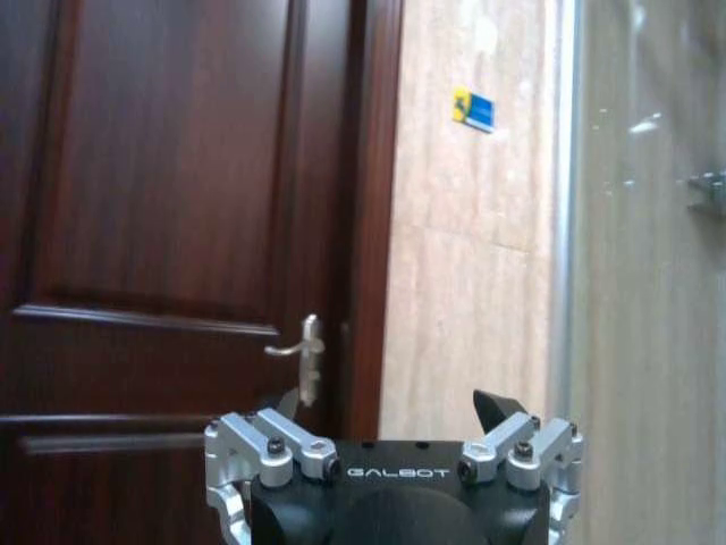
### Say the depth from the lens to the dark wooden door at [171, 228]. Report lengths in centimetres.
About 70.3 cm.

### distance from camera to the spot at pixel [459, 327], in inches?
About 33.1 in.

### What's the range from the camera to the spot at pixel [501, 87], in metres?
About 0.927 m.

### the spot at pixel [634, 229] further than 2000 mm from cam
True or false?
False.

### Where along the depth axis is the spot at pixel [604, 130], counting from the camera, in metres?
About 1.054 m.

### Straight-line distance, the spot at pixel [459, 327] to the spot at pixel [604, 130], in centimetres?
About 64.8 cm.

